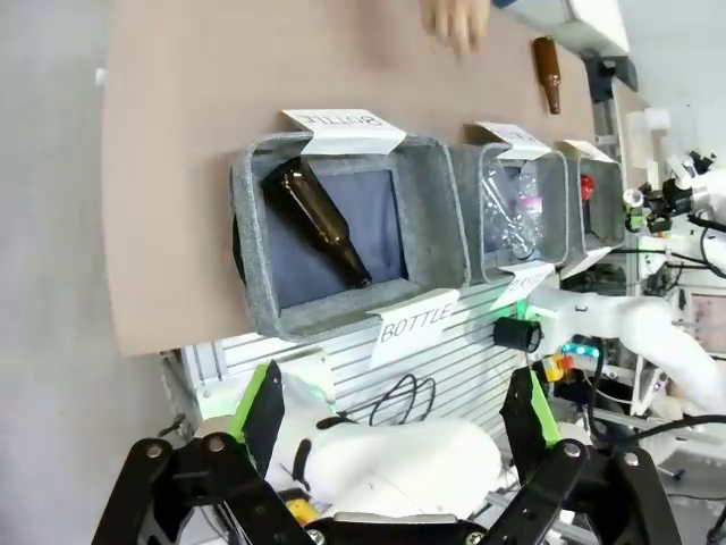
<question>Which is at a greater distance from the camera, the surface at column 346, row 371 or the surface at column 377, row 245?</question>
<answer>Looks like the surface at column 346, row 371.</answer>
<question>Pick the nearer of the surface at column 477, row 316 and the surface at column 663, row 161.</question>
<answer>The surface at column 477, row 316, by the look of it.</answer>
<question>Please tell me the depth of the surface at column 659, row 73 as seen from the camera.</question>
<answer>It's about 2509 millimetres away.</answer>
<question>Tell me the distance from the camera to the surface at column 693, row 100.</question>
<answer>Roughly 2325 millimetres from the viewpoint.</answer>
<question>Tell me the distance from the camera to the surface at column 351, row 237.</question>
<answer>Around 571 millimetres.</answer>
